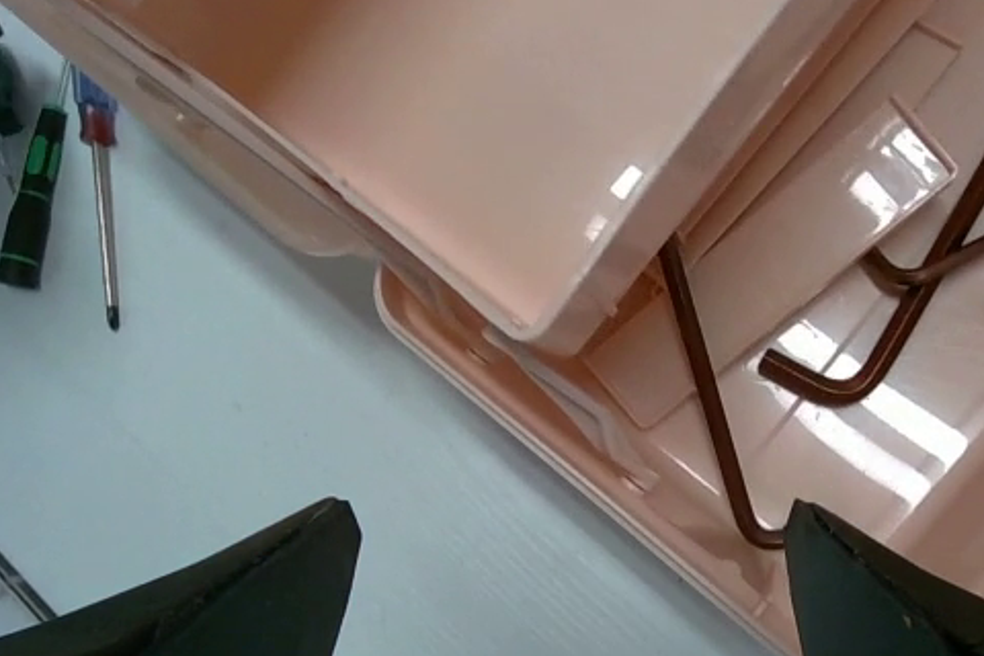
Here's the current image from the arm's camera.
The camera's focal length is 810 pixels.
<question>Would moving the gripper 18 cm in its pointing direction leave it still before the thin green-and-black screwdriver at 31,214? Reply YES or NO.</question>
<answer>YES.</answer>
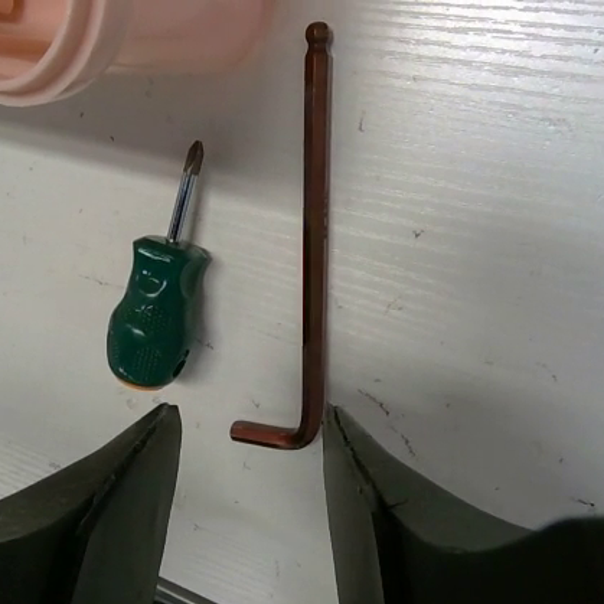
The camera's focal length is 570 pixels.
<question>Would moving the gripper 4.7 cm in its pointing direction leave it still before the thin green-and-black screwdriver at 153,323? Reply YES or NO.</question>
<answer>YES.</answer>
